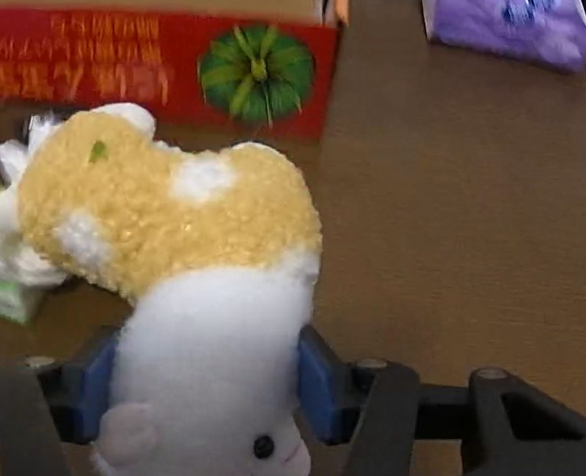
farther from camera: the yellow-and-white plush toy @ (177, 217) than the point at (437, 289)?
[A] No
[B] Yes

[A] No

